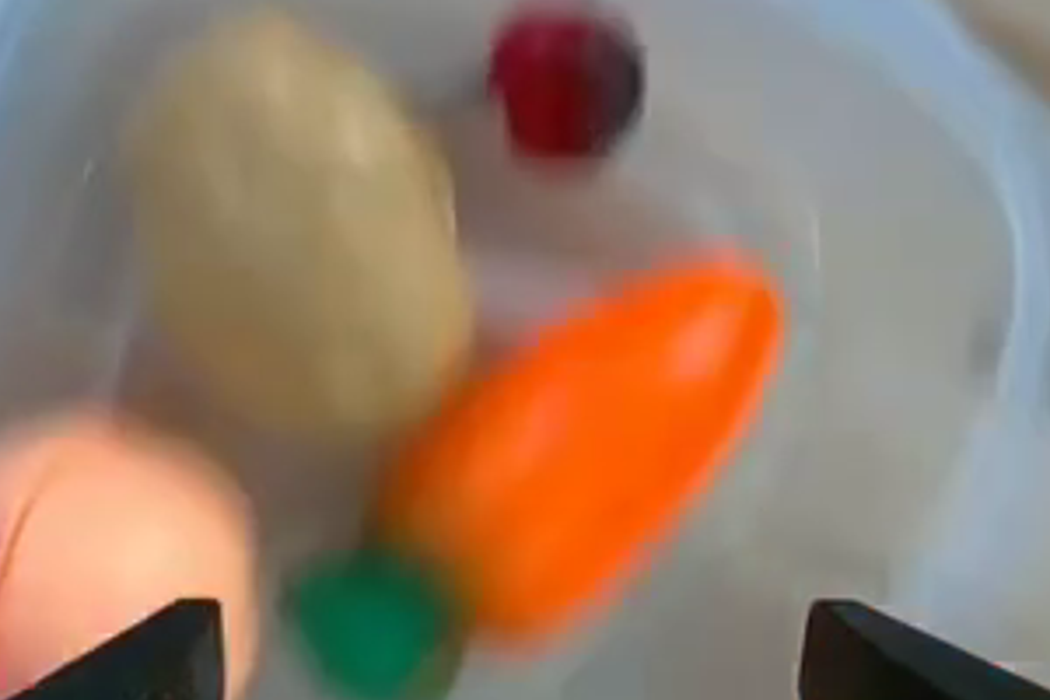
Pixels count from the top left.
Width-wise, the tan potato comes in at 4.5 cm.
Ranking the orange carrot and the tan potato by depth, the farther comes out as the orange carrot.
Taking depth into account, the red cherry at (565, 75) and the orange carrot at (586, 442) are 5.2 cm apart.
